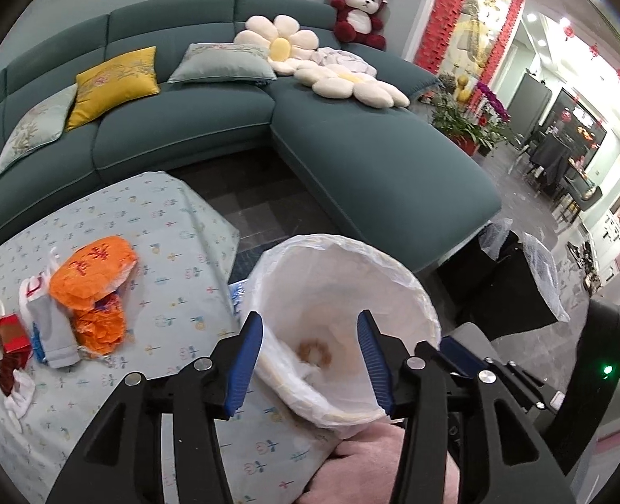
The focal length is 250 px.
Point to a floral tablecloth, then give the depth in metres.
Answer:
(178, 247), 0.323 metres

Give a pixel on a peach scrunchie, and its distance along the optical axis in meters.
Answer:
[315,348], 0.498 meters

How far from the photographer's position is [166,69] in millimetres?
800

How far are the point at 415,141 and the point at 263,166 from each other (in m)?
0.72

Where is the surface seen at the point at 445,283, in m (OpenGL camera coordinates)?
(0.573, -0.132, -0.939)

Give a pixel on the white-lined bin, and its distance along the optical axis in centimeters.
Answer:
(408,279), 34.2 centimeters

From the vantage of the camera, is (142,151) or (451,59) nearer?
(142,151)

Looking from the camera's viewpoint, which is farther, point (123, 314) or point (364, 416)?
point (123, 314)

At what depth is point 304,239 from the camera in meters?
0.33

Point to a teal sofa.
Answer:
[211, 109]

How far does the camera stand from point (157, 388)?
67 millimetres

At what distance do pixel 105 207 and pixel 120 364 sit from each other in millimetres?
289

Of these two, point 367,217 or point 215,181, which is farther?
point 215,181

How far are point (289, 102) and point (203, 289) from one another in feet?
2.60

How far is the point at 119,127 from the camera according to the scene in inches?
22.75

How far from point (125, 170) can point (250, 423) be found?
0.84 meters

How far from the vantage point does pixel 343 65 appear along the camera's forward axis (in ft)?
3.51

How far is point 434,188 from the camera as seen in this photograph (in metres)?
0.63

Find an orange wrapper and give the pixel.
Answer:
[92, 267]

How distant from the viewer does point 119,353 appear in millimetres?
218

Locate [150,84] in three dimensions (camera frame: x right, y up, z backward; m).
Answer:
(-0.617, 0.649, -0.650)

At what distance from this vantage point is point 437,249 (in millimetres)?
573
